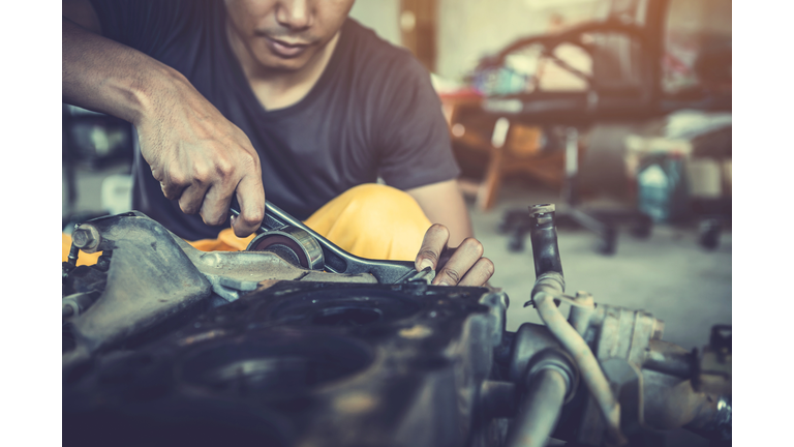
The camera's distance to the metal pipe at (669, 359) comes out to 0.532 m.
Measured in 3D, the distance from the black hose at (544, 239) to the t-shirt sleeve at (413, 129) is 0.522 m.
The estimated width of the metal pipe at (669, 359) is 0.023 m.
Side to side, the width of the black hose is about 0.023 m.
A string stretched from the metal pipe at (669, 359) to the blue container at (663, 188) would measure 1.932 m.
